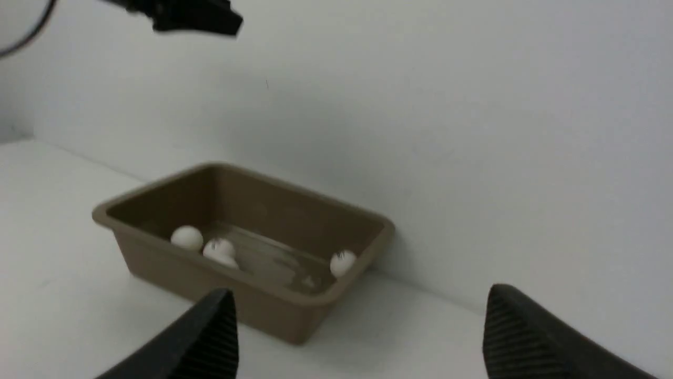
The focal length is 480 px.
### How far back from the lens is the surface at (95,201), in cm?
71.6 centimeters

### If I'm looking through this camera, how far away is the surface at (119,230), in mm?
506 millimeters

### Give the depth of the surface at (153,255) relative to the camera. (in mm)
531 millimeters

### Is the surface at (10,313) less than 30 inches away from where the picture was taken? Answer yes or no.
yes

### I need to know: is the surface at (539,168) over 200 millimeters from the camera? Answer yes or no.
yes

